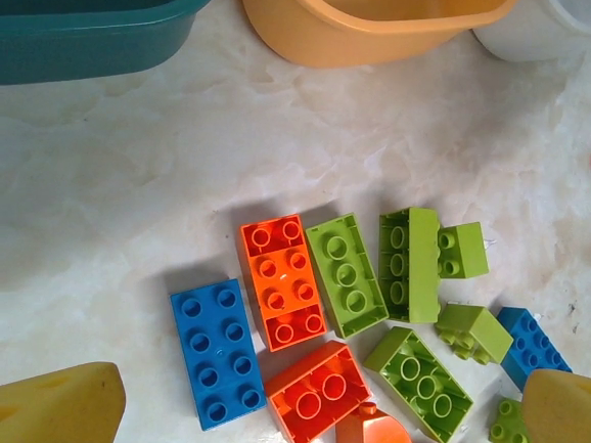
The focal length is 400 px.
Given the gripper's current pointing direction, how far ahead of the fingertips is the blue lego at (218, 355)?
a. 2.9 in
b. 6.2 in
a. 2.9 in
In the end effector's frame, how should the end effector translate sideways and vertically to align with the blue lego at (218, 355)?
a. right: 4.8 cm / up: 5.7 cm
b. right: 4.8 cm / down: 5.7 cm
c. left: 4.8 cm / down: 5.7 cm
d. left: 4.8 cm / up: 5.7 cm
c. left: 4.8 cm / down: 5.7 cm
